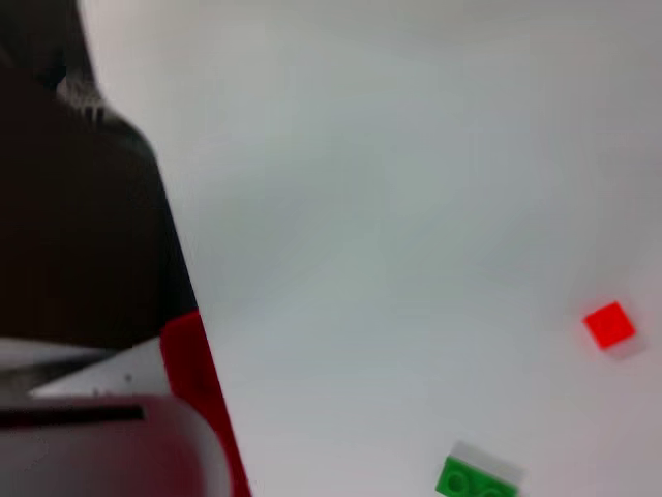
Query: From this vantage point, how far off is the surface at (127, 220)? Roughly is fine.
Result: ~1080 mm.
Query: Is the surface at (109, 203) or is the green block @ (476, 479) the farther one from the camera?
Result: The surface at (109, 203).
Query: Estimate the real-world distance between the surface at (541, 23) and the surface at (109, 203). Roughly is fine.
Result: ~871 mm.
